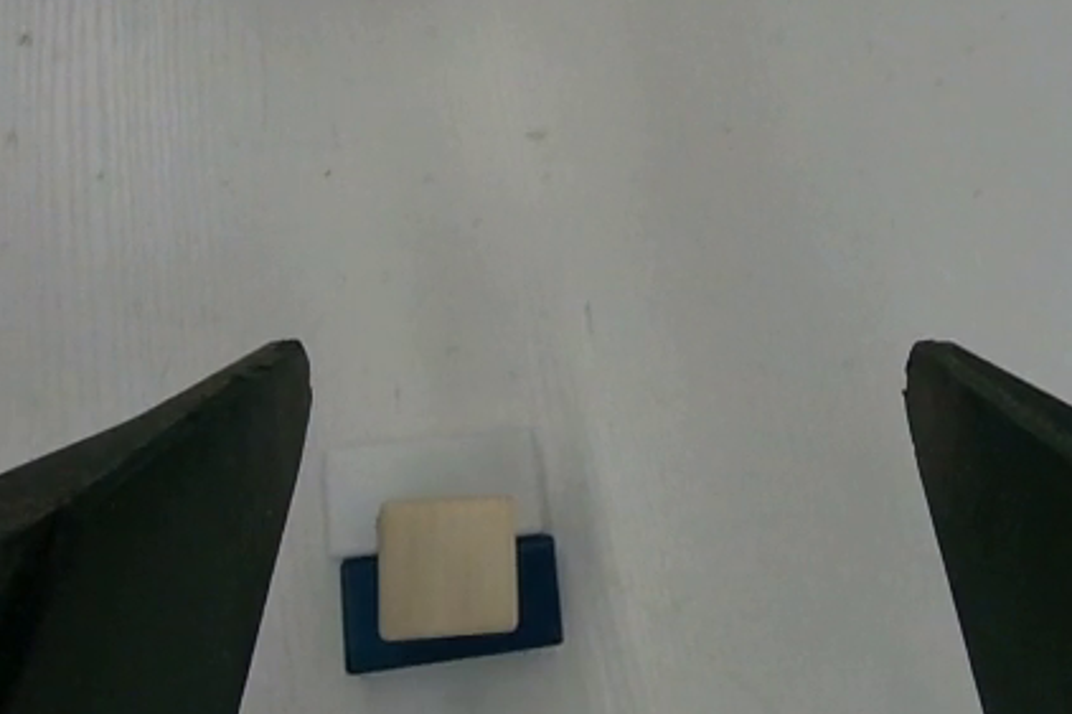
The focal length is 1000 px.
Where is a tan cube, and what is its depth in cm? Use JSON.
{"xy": [448, 578], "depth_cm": 21.4}
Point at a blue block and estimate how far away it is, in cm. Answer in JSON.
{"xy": [387, 659], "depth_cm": 26.4}
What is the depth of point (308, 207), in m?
0.305
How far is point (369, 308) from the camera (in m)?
0.301
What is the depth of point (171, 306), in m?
0.290
